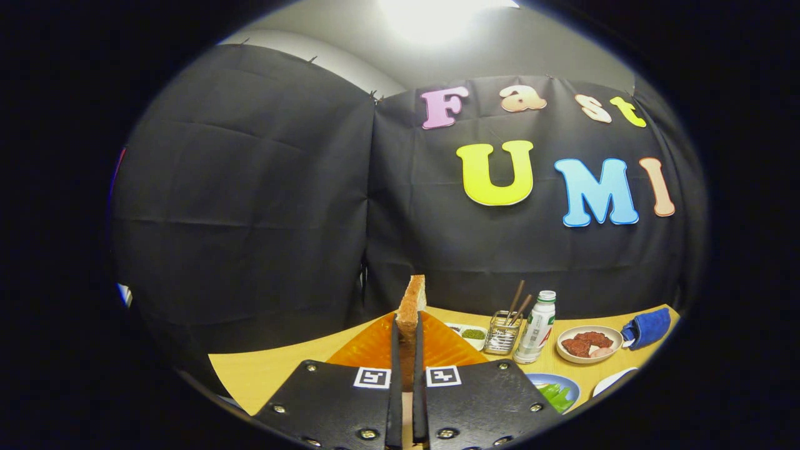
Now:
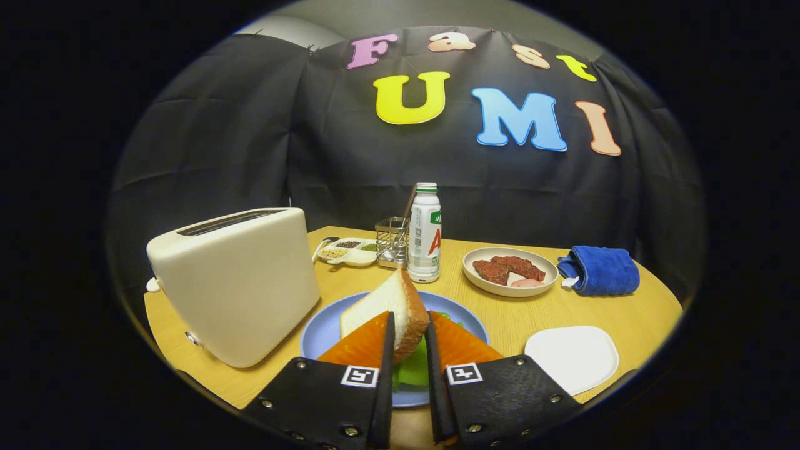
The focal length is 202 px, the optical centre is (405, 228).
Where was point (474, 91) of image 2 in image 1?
[556, 164]
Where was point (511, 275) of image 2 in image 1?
[591, 348]
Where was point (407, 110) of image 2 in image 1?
[496, 189]
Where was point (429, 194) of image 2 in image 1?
[548, 303]
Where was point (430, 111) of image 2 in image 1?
[519, 191]
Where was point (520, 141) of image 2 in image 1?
[600, 219]
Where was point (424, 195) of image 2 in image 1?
[545, 305]
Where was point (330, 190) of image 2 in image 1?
[417, 268]
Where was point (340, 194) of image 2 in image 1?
[429, 273]
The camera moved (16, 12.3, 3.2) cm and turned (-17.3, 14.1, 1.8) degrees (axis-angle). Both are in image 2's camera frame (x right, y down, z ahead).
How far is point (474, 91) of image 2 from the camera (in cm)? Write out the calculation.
In image 1: (556, 164)
Lens distortion: too large to triangulate
Depth by eye ≈ 54.9 cm
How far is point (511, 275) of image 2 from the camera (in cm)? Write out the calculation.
In image 1: (591, 348)
Lens distortion: too large to triangulate
Depth by eye ≈ 37.4 cm
